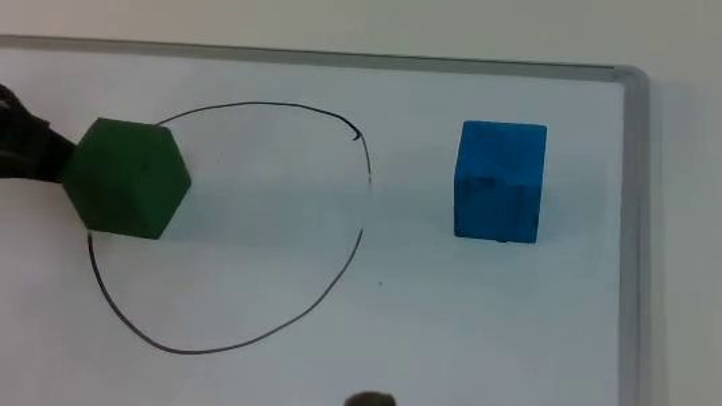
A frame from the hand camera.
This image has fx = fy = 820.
Edge to edge, the blue cube spans 4.7 cm.
The overall length of the blue cube works out to 6.9 cm.
The blue cube lies at roughly 44.2 cm from the camera.
